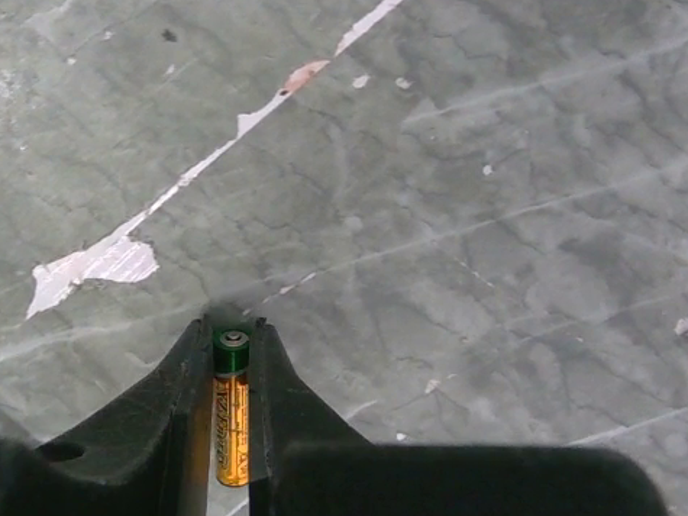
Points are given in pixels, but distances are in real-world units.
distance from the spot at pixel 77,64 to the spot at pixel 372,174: 6.7 cm
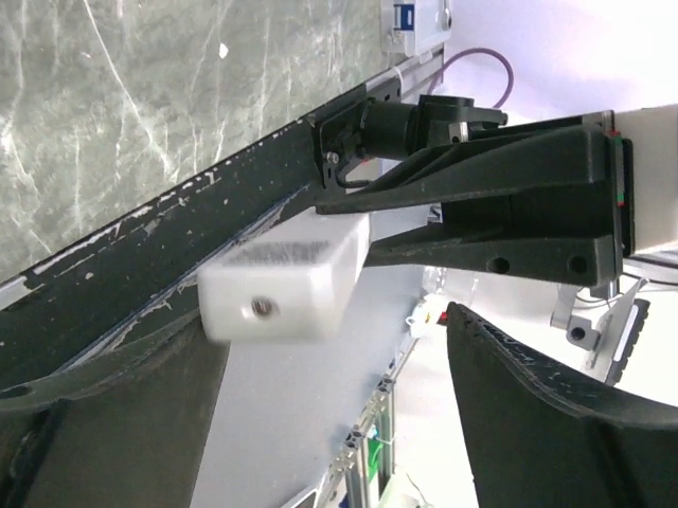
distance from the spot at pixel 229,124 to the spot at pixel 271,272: 26.2 cm
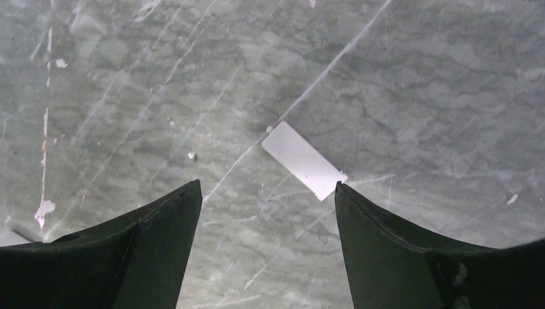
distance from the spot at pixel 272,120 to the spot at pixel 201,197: 7.1 cm
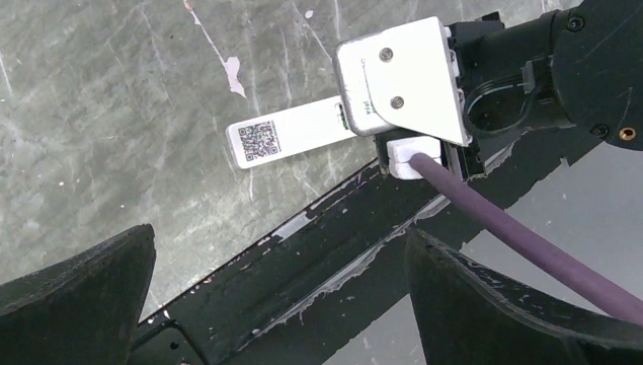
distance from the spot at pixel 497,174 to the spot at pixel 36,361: 41.5 cm
